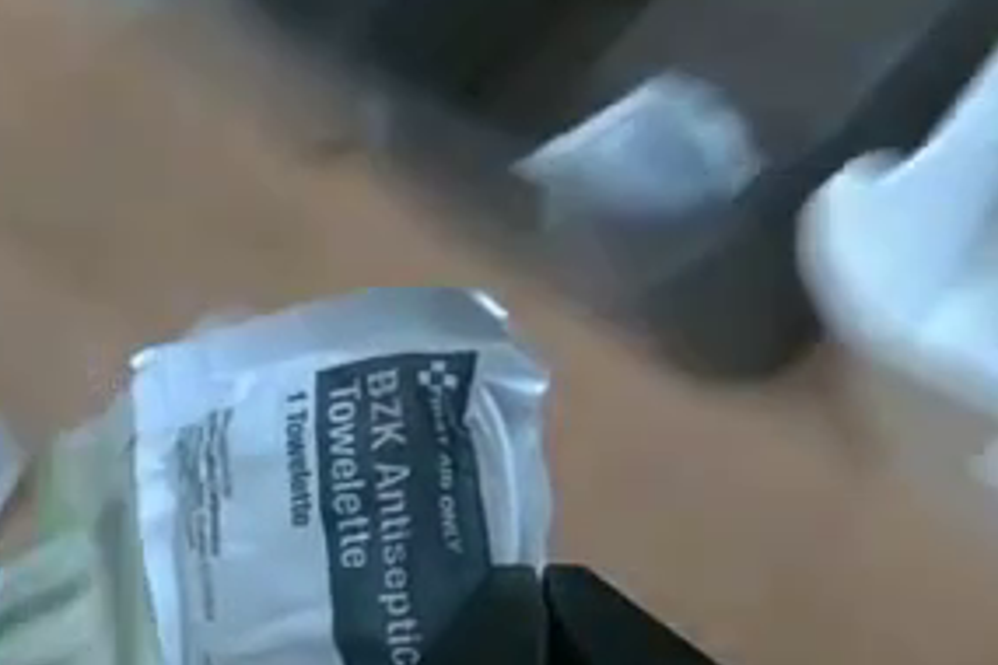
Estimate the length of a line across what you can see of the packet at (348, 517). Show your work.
Actual size ≈ 4.8 cm
Edge pixels: (138, 529), (550, 506)
Size in pixels = √((550 - 138)² + (529 - 506)²) = 413 px
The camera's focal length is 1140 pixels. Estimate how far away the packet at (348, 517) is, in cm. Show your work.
Distance from the camera = focal length · actual size / size in pixels = 1140 · 4.8 / 413 = 13.2 cm
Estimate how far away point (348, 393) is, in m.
0.13
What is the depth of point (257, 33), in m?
0.26
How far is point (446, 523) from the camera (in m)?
0.12
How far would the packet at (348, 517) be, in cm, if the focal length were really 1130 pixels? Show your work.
Distance from the camera = focal length · actual size / size in pixels = 1130 · 4.8 / 413 = 13.1 cm
